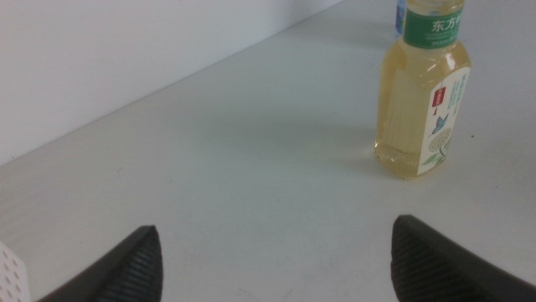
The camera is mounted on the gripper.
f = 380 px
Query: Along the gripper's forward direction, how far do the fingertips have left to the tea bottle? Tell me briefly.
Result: Still 19 cm.
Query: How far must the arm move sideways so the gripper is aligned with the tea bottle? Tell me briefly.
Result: Approximately 12 cm to the right.
